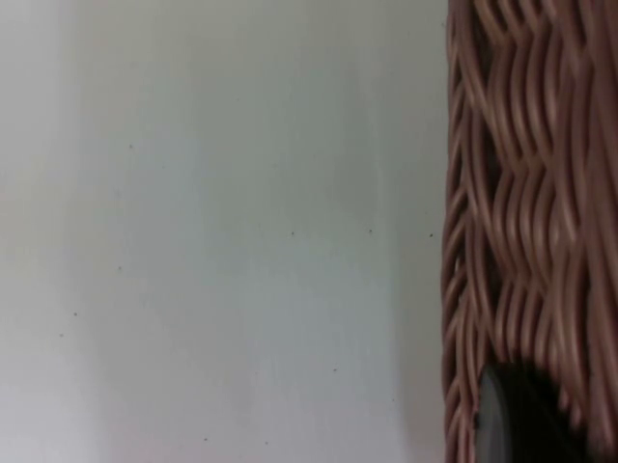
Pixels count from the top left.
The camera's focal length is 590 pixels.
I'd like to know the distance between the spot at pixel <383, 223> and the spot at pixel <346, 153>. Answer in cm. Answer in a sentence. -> The straight-line distance between the spot at pixel <383, 223> and the spot at pixel <346, 153> is 3.4 cm.
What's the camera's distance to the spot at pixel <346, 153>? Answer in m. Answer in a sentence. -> From where the picture was taken, the spot at pixel <346, 153> is about 0.246 m away.
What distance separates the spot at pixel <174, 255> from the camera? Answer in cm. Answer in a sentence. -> Looking through the camera, the spot at pixel <174, 255> is about 22.2 cm away.
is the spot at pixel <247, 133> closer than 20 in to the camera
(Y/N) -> Y.
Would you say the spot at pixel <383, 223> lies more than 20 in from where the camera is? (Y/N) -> N.
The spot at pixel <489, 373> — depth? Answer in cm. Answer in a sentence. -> In camera coordinates, the spot at pixel <489, 373> has a depth of 13.4 cm.
